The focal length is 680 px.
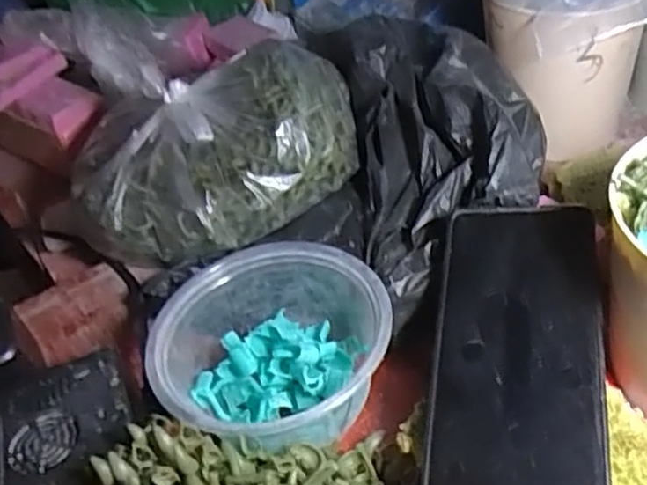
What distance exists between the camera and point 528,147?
16.44 inches

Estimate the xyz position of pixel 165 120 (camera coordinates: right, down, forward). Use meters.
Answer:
(-0.099, -0.078, 0.454)

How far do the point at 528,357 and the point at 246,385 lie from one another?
14.3 cm

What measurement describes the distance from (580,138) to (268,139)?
0.232 m

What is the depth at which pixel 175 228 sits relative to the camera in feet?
1.428

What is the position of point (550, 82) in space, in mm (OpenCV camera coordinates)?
(150, -106, 439)

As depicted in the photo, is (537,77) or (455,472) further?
(537,77)

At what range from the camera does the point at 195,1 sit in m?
0.719

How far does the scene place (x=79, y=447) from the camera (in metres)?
0.325

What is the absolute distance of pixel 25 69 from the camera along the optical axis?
612mm

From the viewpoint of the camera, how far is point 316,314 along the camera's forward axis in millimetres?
400

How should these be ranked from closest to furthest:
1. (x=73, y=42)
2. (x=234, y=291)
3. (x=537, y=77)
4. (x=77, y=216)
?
(x=234, y=291) → (x=537, y=77) → (x=77, y=216) → (x=73, y=42)

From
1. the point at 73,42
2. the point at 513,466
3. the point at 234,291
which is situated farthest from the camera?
the point at 73,42

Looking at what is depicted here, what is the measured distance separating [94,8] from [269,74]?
25.4cm

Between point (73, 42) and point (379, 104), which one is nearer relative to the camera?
point (379, 104)

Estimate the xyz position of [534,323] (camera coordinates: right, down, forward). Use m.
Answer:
(0.099, 0.038, 0.310)

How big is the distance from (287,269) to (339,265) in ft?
0.114

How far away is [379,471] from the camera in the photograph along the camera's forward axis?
0.327m

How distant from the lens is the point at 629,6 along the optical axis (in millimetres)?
401

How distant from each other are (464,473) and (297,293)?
153mm

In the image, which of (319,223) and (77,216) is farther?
(77,216)

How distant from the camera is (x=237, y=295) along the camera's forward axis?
388mm

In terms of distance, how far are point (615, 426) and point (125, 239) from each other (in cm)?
31.2
